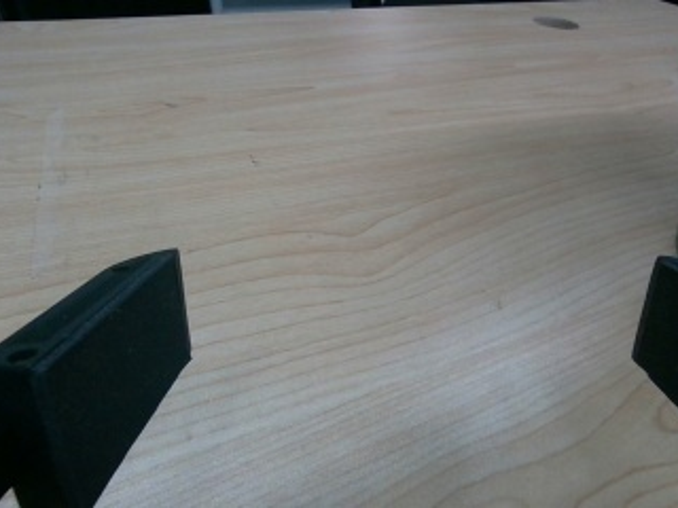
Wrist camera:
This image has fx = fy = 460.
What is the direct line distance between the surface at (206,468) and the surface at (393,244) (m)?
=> 0.110 metres
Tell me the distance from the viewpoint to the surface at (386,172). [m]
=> 0.236 metres
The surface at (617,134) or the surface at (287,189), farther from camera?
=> The surface at (617,134)
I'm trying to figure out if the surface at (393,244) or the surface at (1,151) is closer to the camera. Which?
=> The surface at (393,244)
